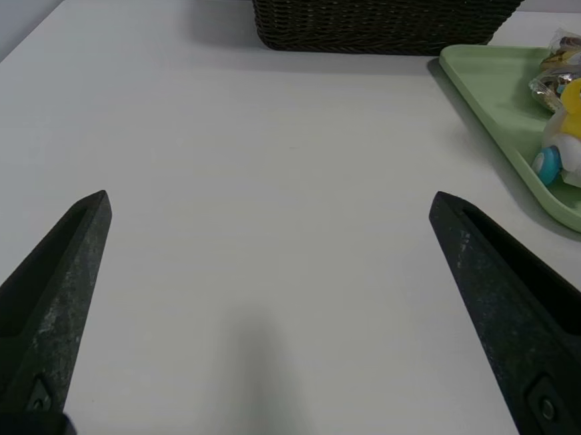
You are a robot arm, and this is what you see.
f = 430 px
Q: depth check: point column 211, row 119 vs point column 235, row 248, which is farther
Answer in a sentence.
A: The more distant is point column 211, row 119.
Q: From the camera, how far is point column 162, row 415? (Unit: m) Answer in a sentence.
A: It's roughly 0.174 m from the lens.
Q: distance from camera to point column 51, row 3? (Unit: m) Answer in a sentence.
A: Point column 51, row 3 sits about 0.494 m away.
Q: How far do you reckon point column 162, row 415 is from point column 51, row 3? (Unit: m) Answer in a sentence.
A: The distance is about 0.533 m.
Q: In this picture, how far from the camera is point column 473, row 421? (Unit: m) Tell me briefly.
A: 0.192 m.
